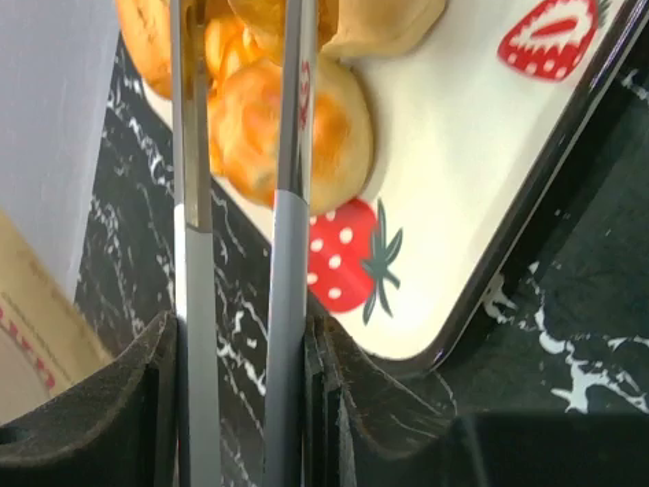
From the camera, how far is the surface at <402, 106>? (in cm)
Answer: 29.1
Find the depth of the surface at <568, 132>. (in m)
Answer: 0.240
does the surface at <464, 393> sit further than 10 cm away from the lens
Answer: yes
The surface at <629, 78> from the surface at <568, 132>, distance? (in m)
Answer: 0.027
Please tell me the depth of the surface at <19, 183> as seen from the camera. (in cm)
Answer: 60.9
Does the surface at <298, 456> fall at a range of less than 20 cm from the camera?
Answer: yes
